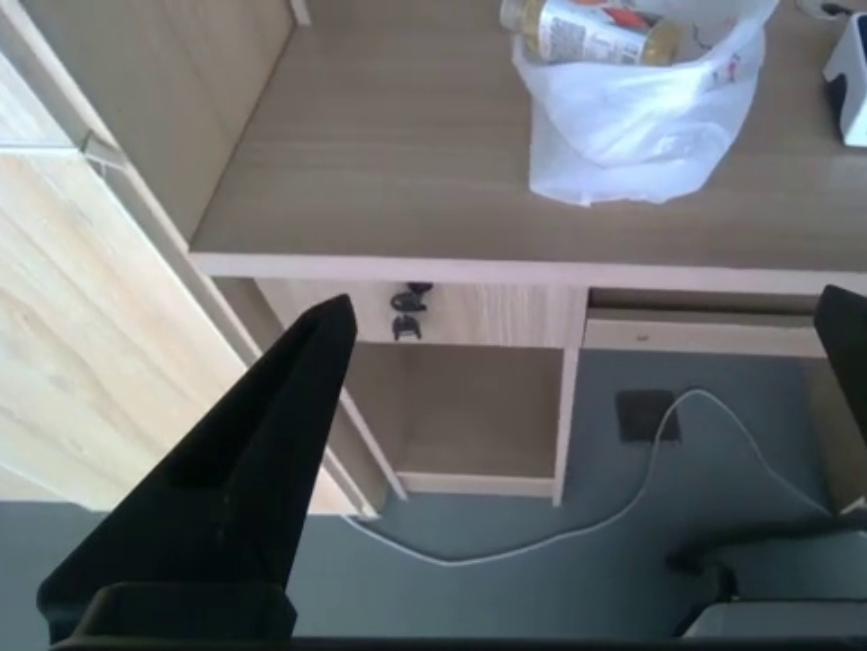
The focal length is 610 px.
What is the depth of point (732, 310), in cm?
54.1
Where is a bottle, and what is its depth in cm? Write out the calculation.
Pixel: (577, 29)
Edge pixels: (521, 32), (681, 32)
Size in the image = 681 - 521 = 160 px
True size ≈ 14.6 cm
Distance = focal length · true size / size in the image = 610 · 14.6 / 160 = 55.7 cm
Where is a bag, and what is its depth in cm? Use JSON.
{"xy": [638, 125], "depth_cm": 40.1}
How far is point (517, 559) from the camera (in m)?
0.994
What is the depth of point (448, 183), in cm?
49.6
